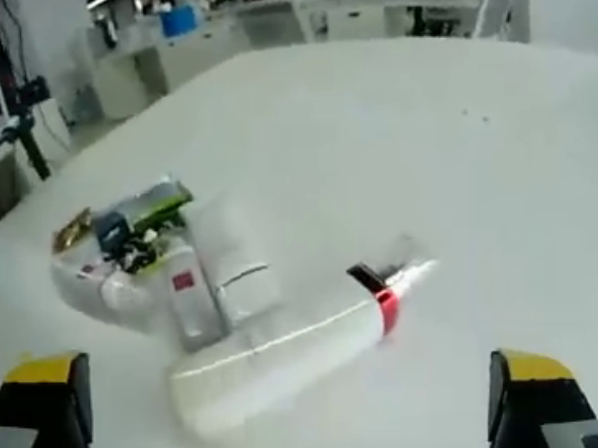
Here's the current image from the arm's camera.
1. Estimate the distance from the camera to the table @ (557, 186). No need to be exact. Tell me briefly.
Estimated at 27 centimeters.
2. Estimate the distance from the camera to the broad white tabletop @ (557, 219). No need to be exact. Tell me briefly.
Estimated at 24 centimeters.
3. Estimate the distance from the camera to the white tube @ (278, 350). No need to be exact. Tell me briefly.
Estimated at 17 centimeters.
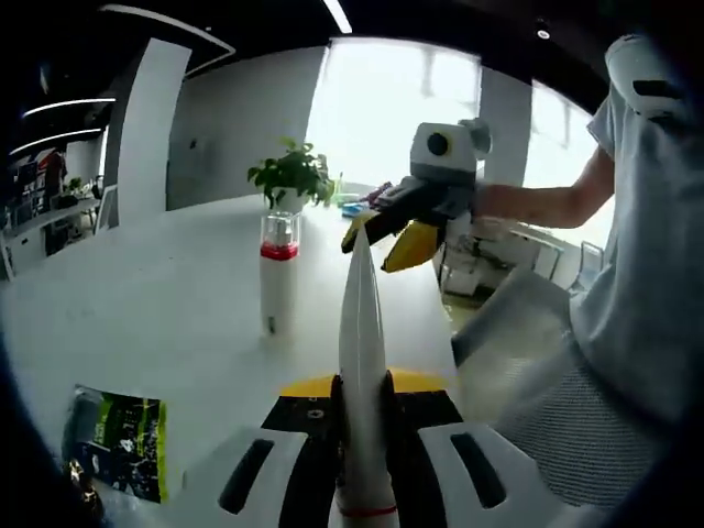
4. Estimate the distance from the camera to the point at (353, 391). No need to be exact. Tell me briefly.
Estimated at 9 centimeters.
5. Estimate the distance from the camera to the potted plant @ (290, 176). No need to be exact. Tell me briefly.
Estimated at 87 centimeters.
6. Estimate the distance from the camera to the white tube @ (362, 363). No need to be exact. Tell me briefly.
Estimated at 9 centimeters.
